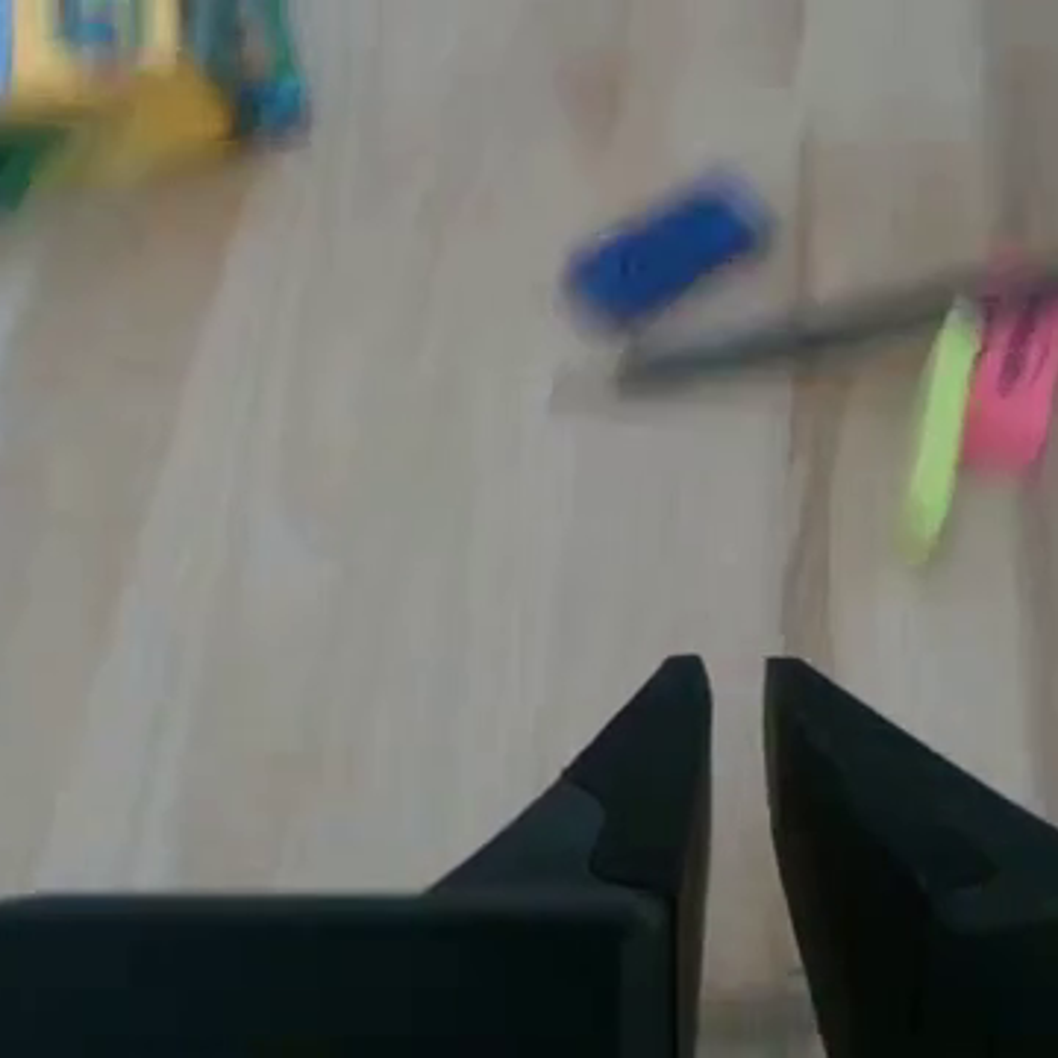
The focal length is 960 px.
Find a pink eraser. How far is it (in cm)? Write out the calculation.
Location: (1030, 324)
Edge pixels: (976, 371), (1053, 390)
Size in the image = sqrt((1053 - 976)**2 + (390 - 371)**2) = 79 px
True size ~ 1.6 cm
Depth = focal length * true size / size in the image = 960 * 1.6 / 79 = 19.4 cm
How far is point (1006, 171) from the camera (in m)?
0.23
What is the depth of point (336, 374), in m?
0.21
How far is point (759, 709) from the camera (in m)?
0.18
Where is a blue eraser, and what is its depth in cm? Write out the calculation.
Location: (636, 268)
Edge pixels: (580, 304), (756, 197)
Size in the image = sqrt((756 - 580)**2 + (304 - 197)**2) = 206 px
True size ~ 4.9 cm
Depth = focal length * true size / size in the image = 960 * 4.9 / 206 = 22.8 cm
